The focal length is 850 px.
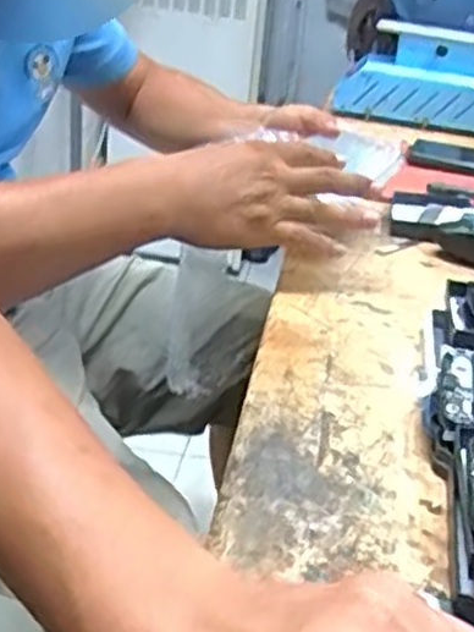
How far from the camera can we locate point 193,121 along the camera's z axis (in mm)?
945

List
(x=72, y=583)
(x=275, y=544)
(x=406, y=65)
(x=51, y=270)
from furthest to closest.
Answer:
(x=406, y=65) > (x=51, y=270) > (x=275, y=544) > (x=72, y=583)

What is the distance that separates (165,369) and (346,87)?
0.581 meters

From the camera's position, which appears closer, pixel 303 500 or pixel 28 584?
pixel 28 584

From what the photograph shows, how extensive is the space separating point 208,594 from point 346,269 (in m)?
0.429

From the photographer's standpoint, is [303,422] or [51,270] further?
[51,270]

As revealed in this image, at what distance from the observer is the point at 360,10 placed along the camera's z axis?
5.264 feet

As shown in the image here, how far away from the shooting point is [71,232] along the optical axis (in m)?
0.582

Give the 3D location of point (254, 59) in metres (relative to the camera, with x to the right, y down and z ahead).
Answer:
(0.044, -0.621, 2.045)

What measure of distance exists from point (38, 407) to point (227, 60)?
1818 mm

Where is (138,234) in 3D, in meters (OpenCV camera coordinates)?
(-0.066, -0.056, 0.589)

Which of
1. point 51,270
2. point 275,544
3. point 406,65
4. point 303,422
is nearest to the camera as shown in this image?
point 275,544

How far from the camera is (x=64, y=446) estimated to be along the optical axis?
0.334 metres

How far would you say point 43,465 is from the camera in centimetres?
32.5

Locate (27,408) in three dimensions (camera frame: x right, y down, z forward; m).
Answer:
(-0.081, 0.036, 0.344)

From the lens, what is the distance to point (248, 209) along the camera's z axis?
61.7 centimetres

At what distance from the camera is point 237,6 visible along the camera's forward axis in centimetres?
196.9

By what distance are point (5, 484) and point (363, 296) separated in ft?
1.237

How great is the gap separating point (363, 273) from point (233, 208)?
0.136m

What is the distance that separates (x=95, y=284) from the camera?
3.263 ft

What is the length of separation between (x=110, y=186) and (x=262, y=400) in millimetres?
188

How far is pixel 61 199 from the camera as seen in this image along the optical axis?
57.7cm

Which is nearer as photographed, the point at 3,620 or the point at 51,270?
the point at 51,270
